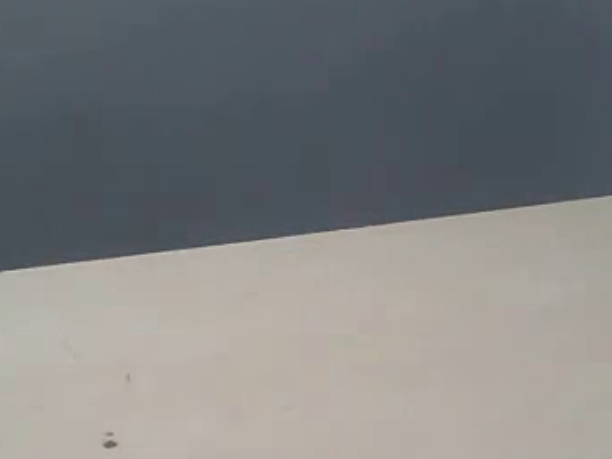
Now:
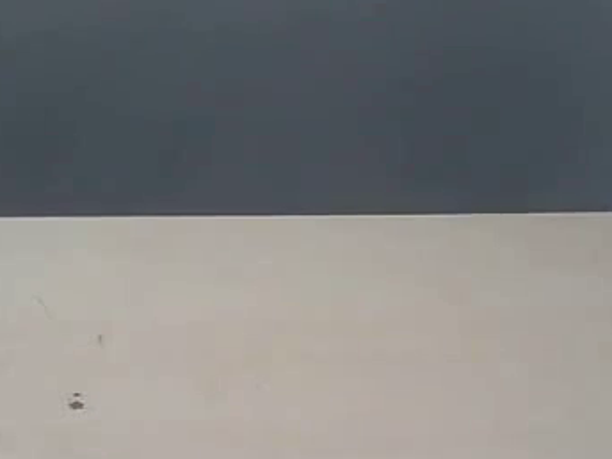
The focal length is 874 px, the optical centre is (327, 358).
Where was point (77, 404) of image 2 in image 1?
[110, 443]
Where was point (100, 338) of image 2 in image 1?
[127, 377]
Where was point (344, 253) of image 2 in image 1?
[359, 267]
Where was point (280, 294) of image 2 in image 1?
[299, 314]
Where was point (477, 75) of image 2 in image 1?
[475, 76]
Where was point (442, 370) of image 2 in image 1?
[466, 371]
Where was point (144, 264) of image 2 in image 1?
[165, 300]
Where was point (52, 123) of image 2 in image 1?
[64, 175]
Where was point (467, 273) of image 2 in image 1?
[483, 272]
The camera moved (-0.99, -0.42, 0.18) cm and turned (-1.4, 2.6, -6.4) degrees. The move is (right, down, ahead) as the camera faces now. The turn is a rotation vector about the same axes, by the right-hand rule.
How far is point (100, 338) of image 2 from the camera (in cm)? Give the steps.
Match in image 1: (127, 377)
Lens distortion: small
With the camera's turn undone = (127, 377) rotated by (1.4, -2.6, 6.4) degrees = (85, 331)
Disparity in x = 85 - 100 = -15 px
Pixels from centre = 85 - 327 = -242 px
Depth = (focal length * move right - pixels from centre * move ahead) / disparity = (874 * (-0.99) - (-242) * 0.18) / (-15) = (-865.26 - (-43.56)) / (-15) = -821.7 / (-15) = 54.8 cm
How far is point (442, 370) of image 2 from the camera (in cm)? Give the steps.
Match in image 1: (466, 371)
Lens distortion: small
With the camera's turn undone = (466, 371) rotated by (1.4, -2.6, 6.4) degrees = (425, 363)
Disparity in x = 425 - 442 = -17 px
Pixels from centre = 425 - 327 = 98 px
Depth = (focal length * move right - pixels from centre * move ahead) / disparity = (874 * (-0.99) - 98 * 0.18) / (-17) = (-865.26 - 17.64) / (-17) = -882.9 / (-17) = 51.9 cm
